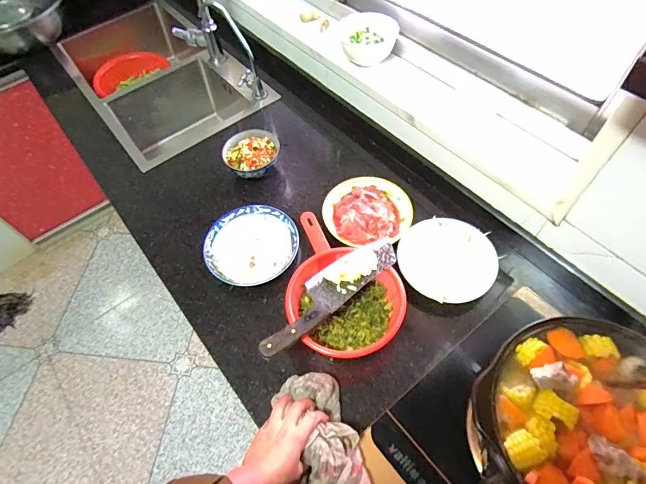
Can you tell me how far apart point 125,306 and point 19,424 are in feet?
1.646

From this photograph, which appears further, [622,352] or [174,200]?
[174,200]

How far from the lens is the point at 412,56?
0.868 meters

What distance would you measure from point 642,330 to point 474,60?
574 millimetres

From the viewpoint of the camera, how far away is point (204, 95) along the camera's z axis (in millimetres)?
1223

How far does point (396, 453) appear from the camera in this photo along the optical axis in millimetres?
561

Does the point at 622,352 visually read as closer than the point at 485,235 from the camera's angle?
Yes

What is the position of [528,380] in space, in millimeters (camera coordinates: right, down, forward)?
(249, 171, 475)

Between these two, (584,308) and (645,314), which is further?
(584,308)

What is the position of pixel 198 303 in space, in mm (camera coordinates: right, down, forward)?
(-233, 117, 717)

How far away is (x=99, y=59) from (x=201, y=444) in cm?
127.2

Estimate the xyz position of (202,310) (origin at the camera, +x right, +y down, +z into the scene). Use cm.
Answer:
(-22.4, 12.9, 71.0)

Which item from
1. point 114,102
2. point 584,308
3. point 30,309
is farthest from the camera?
point 30,309

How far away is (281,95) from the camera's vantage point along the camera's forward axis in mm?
1031

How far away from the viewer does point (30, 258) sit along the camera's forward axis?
4.929 ft

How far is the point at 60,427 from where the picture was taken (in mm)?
1267

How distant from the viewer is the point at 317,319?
0.591 m

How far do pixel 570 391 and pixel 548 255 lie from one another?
310 millimetres

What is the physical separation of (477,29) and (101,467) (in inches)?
63.86

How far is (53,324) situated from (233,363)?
3.900ft

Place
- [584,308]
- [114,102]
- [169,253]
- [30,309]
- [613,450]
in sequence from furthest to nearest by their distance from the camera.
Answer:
[30,309] > [114,102] > [169,253] > [584,308] > [613,450]

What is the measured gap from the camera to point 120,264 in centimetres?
154.3

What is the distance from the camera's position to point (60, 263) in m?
1.584
